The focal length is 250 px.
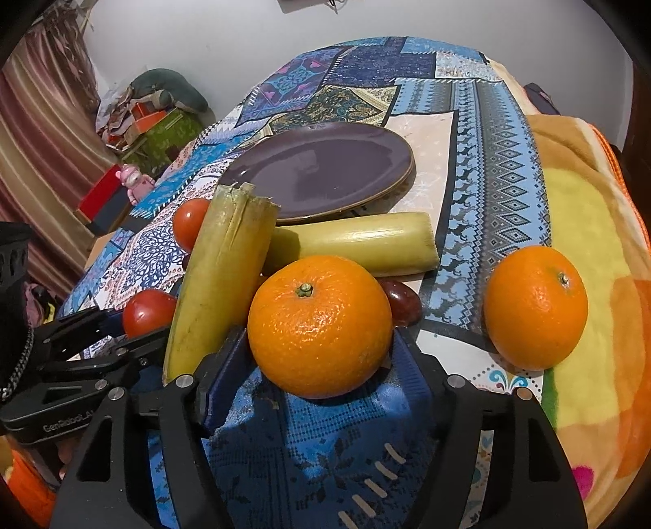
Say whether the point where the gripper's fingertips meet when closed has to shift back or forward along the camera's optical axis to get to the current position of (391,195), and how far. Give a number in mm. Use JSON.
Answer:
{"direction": "forward", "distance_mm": 59}

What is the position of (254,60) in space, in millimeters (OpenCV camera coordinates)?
(-362, -1191, 1027)

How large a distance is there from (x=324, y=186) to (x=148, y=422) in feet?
0.68

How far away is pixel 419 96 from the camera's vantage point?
28.2cm

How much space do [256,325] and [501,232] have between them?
6.38 inches

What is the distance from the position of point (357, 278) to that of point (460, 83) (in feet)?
1.32

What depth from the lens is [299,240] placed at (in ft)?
0.49

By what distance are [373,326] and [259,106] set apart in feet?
1.82

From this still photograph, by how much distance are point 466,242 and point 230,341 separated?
0.15 meters

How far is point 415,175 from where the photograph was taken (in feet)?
0.65

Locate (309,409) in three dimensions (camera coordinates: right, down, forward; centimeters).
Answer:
(-0.4, 6.9, 11.2)

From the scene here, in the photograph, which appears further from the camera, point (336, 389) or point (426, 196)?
point (426, 196)

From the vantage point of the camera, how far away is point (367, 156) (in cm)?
22.6

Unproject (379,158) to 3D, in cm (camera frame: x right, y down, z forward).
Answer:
(5.8, -10.6, 21.8)

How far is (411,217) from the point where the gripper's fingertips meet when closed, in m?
0.09

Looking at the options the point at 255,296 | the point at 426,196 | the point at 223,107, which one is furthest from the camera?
the point at 223,107

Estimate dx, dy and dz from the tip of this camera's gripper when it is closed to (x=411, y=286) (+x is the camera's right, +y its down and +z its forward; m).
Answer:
(0.053, -0.027, 0.011)

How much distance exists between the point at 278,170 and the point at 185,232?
12.1cm

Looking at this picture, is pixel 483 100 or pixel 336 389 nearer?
pixel 336 389

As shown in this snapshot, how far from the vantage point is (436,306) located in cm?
12.8

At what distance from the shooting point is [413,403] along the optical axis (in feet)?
0.25

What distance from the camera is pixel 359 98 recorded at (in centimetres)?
32.7

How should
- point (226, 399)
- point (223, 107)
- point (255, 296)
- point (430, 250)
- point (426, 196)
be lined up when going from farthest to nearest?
point (223, 107) > point (426, 196) > point (430, 250) > point (255, 296) > point (226, 399)

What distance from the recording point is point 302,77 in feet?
1.42

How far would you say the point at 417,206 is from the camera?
177 mm

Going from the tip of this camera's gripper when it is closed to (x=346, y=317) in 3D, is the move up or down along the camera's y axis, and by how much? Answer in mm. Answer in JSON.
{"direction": "up", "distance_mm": 20}

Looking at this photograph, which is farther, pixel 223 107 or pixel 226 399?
pixel 223 107
